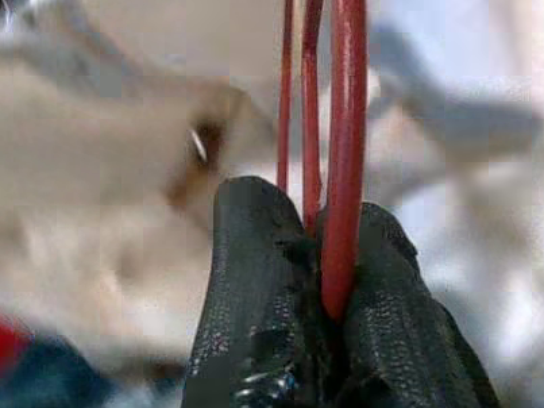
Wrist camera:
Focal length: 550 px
The spot at column 440, row 320 lies at roughly 6.4 centimetres from the camera.
Weighing the spot at column 276, row 300 against the spot at column 153, row 395 for camera distance, the nearer is the spot at column 276, row 300.
Measured from the camera, the spot at column 303, row 242 is 7.2 centimetres away.
